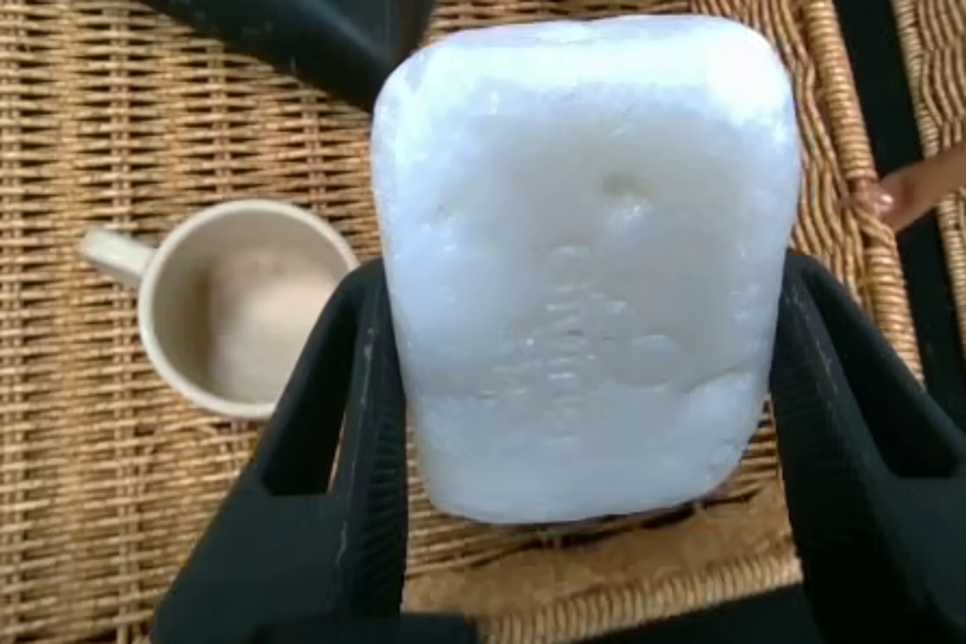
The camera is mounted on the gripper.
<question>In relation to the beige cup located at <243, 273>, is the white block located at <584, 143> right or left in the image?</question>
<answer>Right.</answer>
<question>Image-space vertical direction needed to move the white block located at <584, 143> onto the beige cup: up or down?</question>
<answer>Down.</answer>
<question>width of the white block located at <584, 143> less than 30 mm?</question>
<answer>No.</answer>
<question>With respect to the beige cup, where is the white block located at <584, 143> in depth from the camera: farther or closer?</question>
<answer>Closer.</answer>
